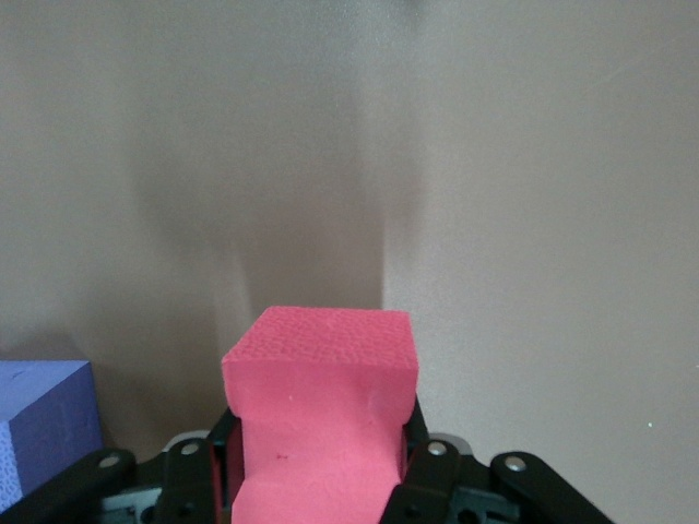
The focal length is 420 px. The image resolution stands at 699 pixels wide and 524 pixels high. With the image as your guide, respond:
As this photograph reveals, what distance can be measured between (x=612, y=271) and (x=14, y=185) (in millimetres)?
315

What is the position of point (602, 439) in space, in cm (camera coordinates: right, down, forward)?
(14.9, 10.3, 25.1)

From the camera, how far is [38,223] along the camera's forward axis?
21.8cm

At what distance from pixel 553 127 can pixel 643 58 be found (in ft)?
0.169

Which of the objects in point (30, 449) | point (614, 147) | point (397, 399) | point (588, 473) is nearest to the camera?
point (397, 399)

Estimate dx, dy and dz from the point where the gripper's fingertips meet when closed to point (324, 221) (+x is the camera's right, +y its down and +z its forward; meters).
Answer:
(-0.004, -0.086, 0.055)

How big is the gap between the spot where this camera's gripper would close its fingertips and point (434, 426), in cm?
10.6

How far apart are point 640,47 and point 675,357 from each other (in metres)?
0.168

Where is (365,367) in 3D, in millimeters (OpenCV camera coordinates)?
(4, 30, 125)

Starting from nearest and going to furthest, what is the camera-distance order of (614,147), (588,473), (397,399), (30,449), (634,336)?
1. (397,399)
2. (30,449)
3. (614,147)
4. (634,336)
5. (588,473)

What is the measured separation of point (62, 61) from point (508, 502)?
25.4 centimetres

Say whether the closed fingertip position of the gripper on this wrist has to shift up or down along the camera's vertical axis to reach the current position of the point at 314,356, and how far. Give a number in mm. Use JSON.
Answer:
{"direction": "up", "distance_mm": 35}

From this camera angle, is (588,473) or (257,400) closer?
(257,400)

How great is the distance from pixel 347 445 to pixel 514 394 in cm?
14.9

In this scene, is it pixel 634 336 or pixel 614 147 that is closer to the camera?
pixel 614 147

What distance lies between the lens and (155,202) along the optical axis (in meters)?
0.216

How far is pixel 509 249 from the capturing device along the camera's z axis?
8.80 inches

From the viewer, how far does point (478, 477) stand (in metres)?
0.109

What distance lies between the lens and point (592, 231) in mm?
222

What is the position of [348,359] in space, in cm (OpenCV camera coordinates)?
(-0.1, 2.8, 12.7)

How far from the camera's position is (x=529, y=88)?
0.673 ft

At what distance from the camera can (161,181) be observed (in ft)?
0.701

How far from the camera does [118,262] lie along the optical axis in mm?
223

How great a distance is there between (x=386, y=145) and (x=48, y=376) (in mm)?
211

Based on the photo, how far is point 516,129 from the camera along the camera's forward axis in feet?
0.688

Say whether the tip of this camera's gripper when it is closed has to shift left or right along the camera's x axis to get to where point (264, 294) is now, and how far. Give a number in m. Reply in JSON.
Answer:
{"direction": "left", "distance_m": 0.037}

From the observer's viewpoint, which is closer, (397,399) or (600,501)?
(397,399)
